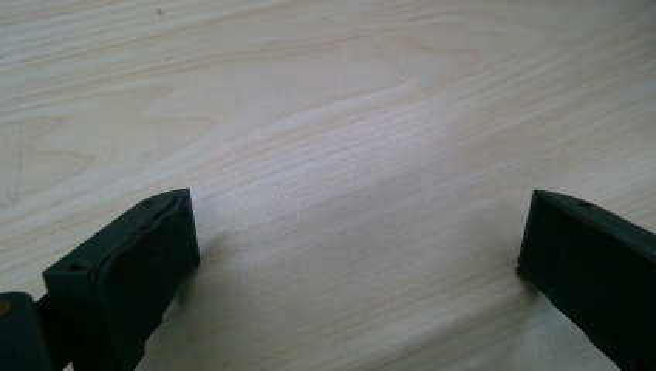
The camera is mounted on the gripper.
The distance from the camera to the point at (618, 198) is 0.106 m.
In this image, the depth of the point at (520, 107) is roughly 0.122 m.
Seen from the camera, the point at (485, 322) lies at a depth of 0.089 m.
